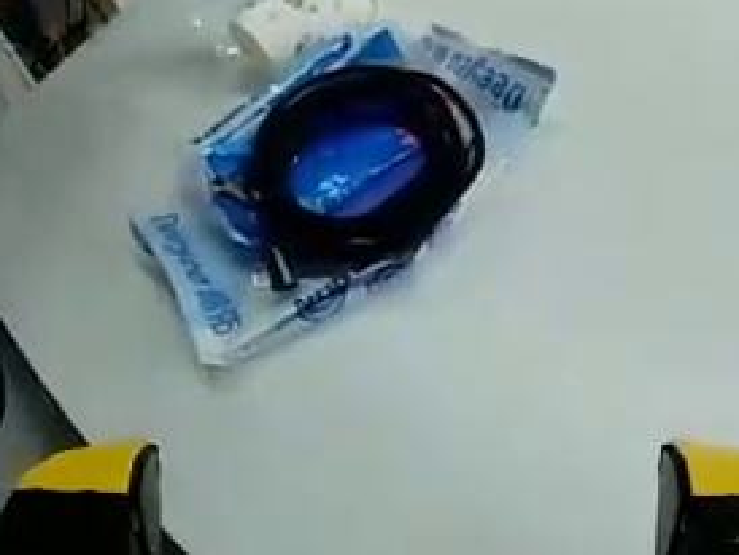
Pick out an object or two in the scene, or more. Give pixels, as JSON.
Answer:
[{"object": "black cable coil", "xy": [368, 165]}]

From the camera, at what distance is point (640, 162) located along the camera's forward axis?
0.24m

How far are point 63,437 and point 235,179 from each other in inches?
6.64

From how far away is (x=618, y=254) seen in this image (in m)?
0.22

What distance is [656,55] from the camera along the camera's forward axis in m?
0.28

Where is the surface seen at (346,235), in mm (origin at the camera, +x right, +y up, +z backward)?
(-10, 18, -242)

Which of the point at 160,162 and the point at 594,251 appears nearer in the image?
the point at 594,251

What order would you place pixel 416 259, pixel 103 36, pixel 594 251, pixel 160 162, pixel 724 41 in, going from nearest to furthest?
pixel 594 251 < pixel 416 259 < pixel 724 41 < pixel 160 162 < pixel 103 36

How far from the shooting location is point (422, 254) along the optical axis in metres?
0.25

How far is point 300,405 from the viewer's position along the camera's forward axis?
9.03 inches

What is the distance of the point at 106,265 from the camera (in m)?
0.31

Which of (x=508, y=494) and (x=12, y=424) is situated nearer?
(x=508, y=494)

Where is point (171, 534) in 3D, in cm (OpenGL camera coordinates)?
(-8.2, -10.9, -21.0)

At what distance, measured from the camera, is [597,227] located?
0.23 m

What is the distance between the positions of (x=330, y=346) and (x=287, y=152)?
0.315 feet

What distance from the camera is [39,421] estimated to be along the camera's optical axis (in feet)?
0.90

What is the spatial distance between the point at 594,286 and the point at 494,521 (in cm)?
10.1

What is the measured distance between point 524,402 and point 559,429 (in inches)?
0.67
